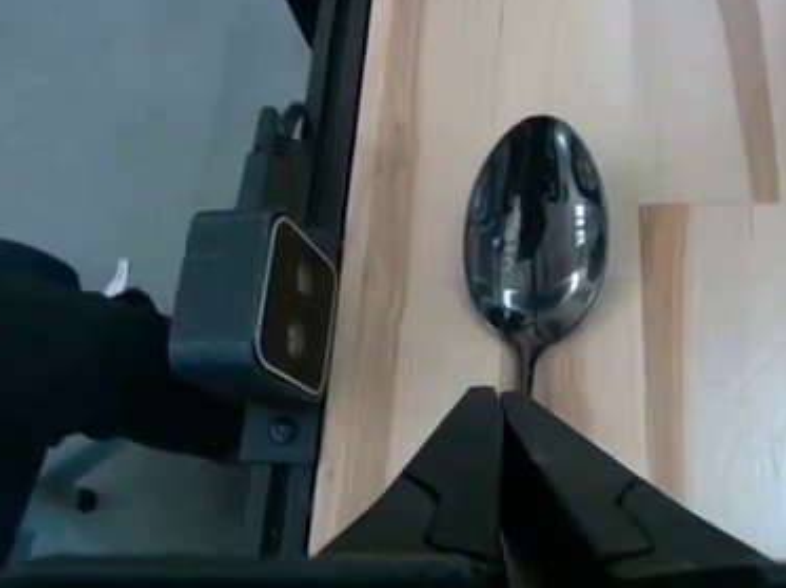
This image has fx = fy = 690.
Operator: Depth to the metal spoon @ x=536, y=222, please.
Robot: approximately 198 mm
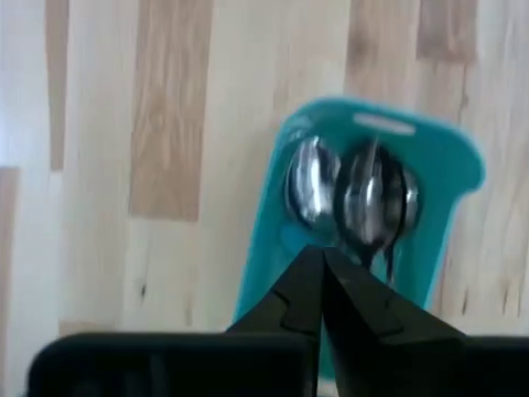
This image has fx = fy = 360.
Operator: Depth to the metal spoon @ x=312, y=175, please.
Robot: approximately 205 mm
